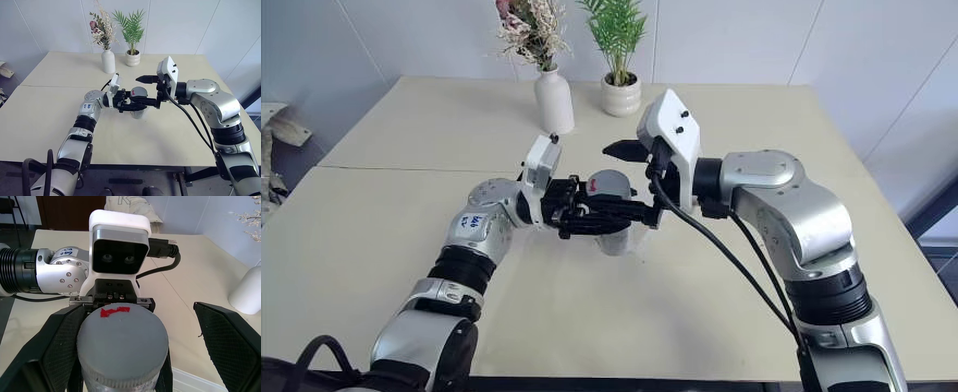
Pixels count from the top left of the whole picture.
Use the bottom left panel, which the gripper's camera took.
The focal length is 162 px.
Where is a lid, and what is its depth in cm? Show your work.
Pixel: (122, 337)
Edge pixels: (77, 347), (168, 347)
Size in the image = 168 - 77 = 91 px
Physical size ~ 4.4 cm
Distance from the camera = focal length * physical size / size in the image = 162 * 4.4 / 91 = 7.8 cm
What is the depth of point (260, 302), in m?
0.402
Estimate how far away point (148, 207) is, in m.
1.096
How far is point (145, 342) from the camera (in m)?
0.077
